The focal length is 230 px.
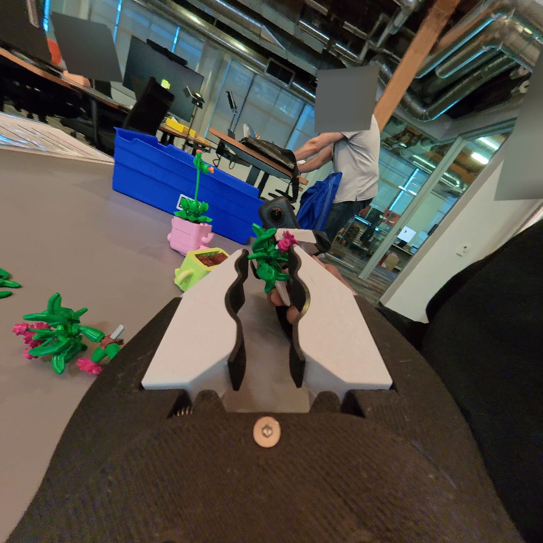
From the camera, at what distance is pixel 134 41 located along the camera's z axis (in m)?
4.764

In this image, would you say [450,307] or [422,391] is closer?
[422,391]

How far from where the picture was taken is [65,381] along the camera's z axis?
0.138m

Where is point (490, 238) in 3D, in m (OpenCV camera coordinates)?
(2.409, -0.366, 2.573)

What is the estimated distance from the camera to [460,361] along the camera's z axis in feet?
0.688

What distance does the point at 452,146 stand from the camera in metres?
3.265

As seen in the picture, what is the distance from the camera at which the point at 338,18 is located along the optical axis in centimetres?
335.5

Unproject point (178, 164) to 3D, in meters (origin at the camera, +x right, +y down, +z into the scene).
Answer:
(-0.165, -0.190, 0.412)

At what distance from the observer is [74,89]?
1.642 metres

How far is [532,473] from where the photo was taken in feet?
0.461

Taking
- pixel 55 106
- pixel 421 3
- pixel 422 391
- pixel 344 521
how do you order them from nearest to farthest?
1. pixel 344 521
2. pixel 422 391
3. pixel 55 106
4. pixel 421 3

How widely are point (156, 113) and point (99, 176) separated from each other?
2.030 m

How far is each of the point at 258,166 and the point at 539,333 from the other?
1730mm

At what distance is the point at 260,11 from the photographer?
3.713m

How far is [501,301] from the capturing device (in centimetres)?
21.3

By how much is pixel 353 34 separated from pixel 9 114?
15.773ft

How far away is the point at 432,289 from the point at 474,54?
228.0 centimetres

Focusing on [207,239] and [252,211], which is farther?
[252,211]

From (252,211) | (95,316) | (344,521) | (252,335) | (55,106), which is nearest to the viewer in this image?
(344,521)

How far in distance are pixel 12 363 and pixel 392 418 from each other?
19.6 centimetres

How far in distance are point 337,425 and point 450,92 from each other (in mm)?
4213

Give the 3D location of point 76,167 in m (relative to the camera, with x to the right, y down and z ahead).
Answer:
(-0.367, -0.195, 0.437)
